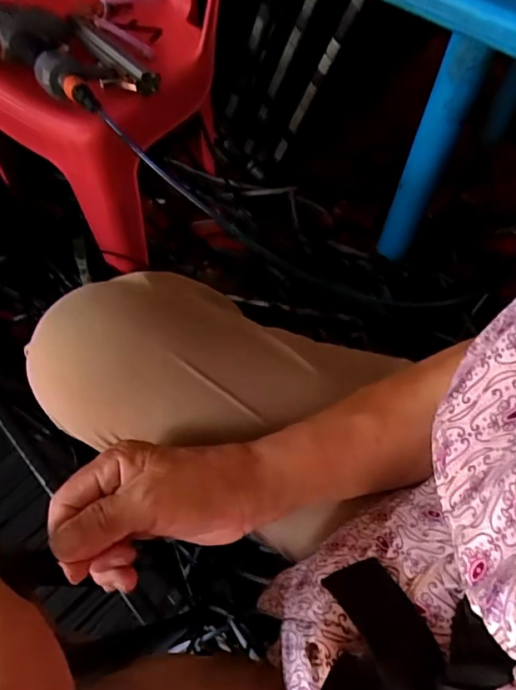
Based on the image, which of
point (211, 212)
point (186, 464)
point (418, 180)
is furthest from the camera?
point (211, 212)

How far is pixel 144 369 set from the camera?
336 mm

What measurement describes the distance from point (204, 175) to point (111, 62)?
381 mm

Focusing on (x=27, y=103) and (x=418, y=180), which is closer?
(x=27, y=103)

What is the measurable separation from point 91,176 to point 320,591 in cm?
64.9

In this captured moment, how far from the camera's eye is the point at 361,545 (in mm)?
308

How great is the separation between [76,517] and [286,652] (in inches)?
6.03

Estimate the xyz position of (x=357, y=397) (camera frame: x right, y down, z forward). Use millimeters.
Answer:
(66, 35, 346)

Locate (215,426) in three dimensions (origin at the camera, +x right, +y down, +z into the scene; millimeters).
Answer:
(-28, 53, 340)

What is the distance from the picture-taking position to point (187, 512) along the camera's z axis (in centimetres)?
28.3

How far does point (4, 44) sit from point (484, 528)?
83.7 centimetres

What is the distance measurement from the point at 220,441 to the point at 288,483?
0.191 ft

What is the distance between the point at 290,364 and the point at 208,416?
0.066m

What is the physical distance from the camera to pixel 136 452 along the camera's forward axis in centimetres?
30.2

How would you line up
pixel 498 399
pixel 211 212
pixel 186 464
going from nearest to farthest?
pixel 498 399 < pixel 186 464 < pixel 211 212

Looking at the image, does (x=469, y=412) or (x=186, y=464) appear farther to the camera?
(x=186, y=464)

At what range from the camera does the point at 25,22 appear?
71.8 centimetres

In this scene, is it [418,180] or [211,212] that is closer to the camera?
[418,180]

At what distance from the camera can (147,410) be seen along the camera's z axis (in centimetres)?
33.7

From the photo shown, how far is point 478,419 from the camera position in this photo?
0.220m

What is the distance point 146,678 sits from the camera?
302 millimetres

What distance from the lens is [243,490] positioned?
293 millimetres

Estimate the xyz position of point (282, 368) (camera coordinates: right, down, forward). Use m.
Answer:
(0.016, 0.016, 0.350)
